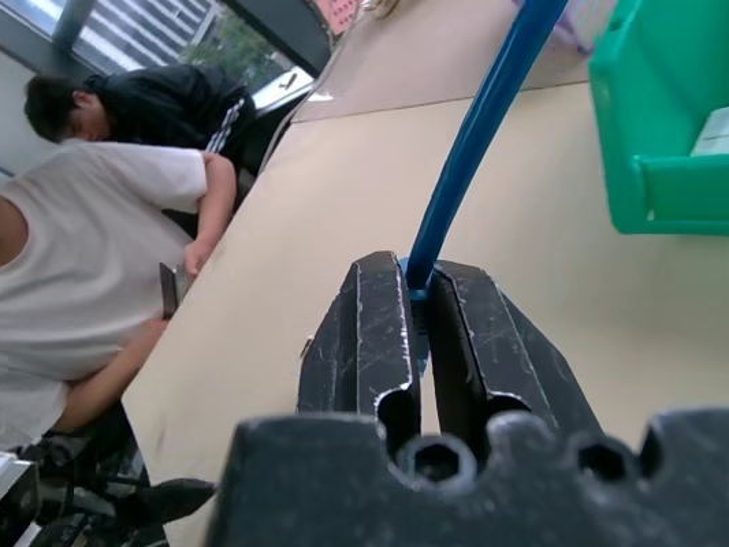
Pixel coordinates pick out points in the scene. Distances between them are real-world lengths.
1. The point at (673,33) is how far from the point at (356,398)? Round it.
21 cm
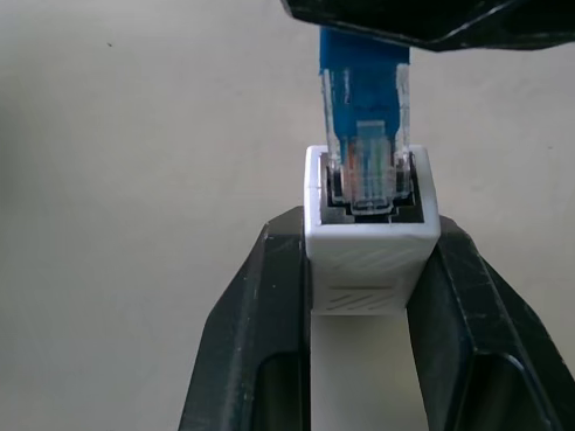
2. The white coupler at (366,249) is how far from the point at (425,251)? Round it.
1 cm
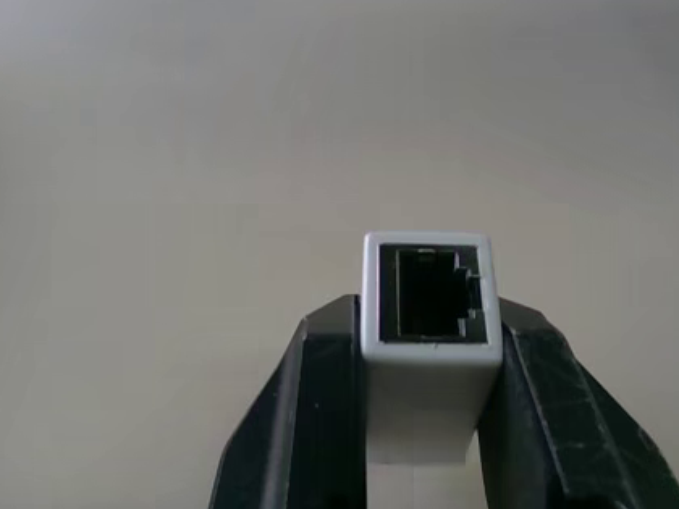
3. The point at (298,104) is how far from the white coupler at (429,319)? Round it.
12 cm
